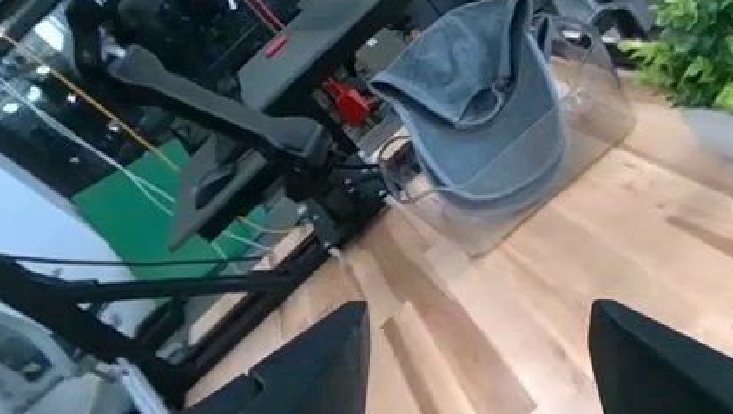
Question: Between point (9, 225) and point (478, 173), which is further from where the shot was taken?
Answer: Point (9, 225).

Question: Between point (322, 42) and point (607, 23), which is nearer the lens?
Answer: Point (607, 23).

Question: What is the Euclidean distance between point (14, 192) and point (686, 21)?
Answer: ~12.6 feet.

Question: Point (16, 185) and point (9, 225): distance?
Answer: ~0.9 feet.

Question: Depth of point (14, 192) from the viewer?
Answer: ~11.5 feet.

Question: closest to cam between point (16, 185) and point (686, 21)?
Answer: Point (686, 21).

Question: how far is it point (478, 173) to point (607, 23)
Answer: ~0.9 feet.

